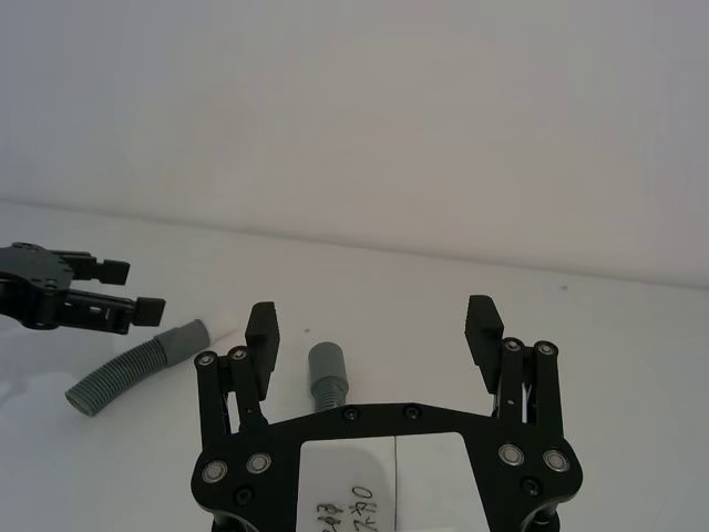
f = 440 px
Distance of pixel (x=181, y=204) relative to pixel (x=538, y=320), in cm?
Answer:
45.5 centimeters
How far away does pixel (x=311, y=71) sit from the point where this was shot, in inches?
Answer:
17.1 inches
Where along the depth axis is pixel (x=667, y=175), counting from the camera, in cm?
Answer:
43.1 centimeters
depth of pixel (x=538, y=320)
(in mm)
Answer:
451 millimeters
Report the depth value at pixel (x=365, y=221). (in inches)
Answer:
20.8 inches
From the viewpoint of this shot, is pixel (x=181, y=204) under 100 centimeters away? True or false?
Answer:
true
